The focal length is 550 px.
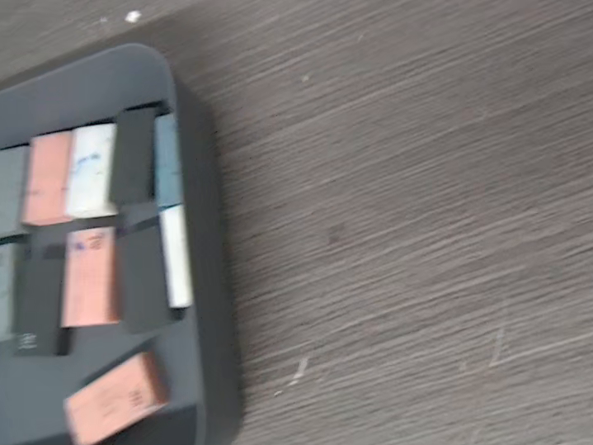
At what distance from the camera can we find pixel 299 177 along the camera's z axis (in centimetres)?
28.2

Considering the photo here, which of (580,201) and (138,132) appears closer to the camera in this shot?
(580,201)

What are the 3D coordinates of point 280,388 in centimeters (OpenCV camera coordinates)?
(-0.4, 7.0, 26.6)

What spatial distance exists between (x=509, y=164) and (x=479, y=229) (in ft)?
0.102

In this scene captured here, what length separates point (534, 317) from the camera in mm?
219

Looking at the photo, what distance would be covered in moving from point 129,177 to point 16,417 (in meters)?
0.127

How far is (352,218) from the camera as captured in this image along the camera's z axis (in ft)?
0.870

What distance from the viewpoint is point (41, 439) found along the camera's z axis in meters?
0.319

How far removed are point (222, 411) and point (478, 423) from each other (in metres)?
0.107

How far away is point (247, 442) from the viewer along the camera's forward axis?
0.269m

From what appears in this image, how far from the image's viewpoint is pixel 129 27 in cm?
35.7

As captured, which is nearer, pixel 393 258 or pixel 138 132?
pixel 393 258

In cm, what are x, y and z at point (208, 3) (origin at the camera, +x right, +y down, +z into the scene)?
(-4.6, -11.6, 33.4)

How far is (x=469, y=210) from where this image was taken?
24.0 cm

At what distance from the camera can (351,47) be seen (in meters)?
0.285

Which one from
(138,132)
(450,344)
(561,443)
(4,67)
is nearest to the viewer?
(561,443)

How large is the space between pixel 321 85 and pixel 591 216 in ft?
0.482

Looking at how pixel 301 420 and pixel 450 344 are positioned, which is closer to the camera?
pixel 450 344

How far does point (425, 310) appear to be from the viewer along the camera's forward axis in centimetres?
24.1

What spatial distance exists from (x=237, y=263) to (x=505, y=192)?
0.134 m

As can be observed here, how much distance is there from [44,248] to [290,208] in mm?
141

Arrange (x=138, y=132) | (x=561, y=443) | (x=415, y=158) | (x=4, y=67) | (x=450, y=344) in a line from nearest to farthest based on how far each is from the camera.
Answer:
(x=561, y=443) → (x=450, y=344) → (x=415, y=158) → (x=138, y=132) → (x=4, y=67)

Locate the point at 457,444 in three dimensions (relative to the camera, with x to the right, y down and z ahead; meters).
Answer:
(0.068, 0.087, 0.225)
